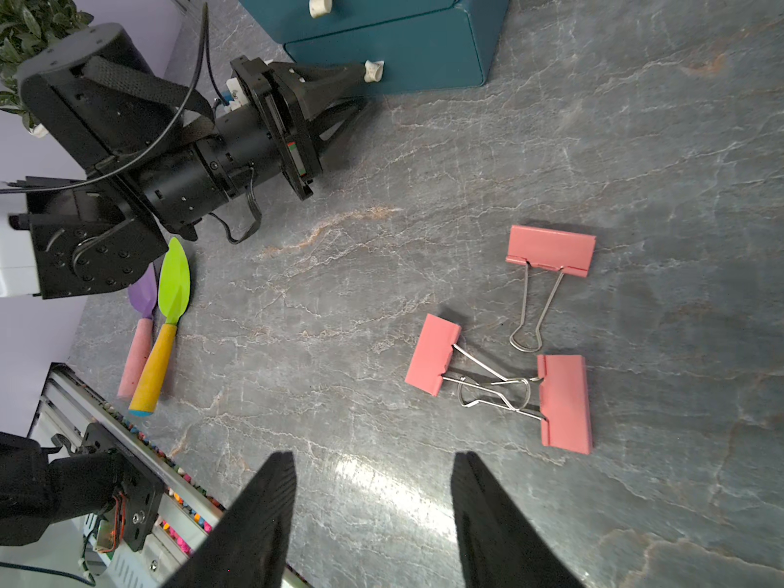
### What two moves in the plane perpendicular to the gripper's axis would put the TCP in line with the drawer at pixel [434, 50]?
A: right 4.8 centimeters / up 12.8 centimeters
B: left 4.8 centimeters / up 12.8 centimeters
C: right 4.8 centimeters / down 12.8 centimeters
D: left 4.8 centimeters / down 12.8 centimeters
A

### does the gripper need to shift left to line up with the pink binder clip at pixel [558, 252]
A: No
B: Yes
A

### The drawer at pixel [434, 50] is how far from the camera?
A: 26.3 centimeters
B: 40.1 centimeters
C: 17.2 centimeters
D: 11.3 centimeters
A

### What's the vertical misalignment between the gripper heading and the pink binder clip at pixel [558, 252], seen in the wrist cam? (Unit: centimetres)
up 0.9 centimeters

